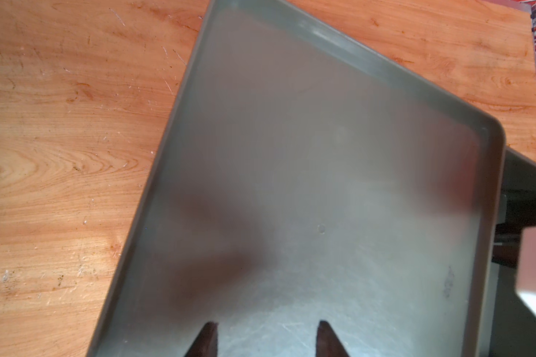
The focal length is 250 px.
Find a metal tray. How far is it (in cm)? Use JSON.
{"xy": [317, 208], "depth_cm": 13.1}
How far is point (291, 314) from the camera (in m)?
0.126
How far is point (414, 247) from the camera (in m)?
0.141
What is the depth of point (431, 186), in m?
0.147
